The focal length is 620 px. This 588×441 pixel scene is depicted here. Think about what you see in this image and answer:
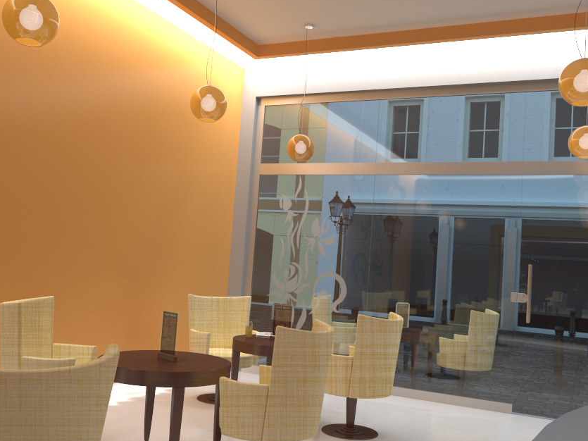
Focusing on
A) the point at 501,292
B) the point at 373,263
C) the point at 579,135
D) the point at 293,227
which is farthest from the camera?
the point at 293,227

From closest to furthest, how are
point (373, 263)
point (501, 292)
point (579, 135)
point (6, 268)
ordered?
point (6, 268)
point (579, 135)
point (501, 292)
point (373, 263)

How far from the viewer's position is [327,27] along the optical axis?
686 cm

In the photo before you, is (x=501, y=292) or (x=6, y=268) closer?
(x=6, y=268)

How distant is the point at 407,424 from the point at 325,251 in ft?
8.00

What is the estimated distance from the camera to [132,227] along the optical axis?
6277 millimetres

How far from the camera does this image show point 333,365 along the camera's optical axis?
5.03m

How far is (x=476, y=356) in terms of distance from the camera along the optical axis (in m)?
6.65

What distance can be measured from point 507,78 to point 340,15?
1918 mm

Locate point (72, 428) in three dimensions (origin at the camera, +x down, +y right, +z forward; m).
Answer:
(0.68, -0.73, 2.05)

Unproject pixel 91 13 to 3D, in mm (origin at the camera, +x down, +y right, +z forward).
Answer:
(-1881, -1839, 5692)

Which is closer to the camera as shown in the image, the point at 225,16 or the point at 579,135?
the point at 579,135

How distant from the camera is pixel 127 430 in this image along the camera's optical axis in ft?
16.0

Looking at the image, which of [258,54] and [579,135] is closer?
[579,135]

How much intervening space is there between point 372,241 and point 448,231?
89cm

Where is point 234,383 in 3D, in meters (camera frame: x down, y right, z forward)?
(0.94, -0.34, 3.61)

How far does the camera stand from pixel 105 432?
4779 mm

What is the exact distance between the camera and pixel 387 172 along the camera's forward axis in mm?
7265

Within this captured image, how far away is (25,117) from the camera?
5.07 m

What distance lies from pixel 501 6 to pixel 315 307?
386cm

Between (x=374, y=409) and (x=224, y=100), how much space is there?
336 centimetres

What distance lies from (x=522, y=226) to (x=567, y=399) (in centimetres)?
179

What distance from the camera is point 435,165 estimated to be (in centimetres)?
703
